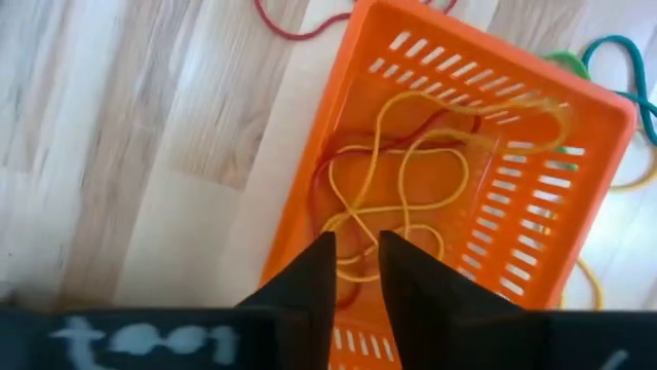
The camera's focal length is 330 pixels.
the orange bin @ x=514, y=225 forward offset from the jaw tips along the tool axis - 4 centimeters
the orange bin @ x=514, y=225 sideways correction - right: 8 centimeters
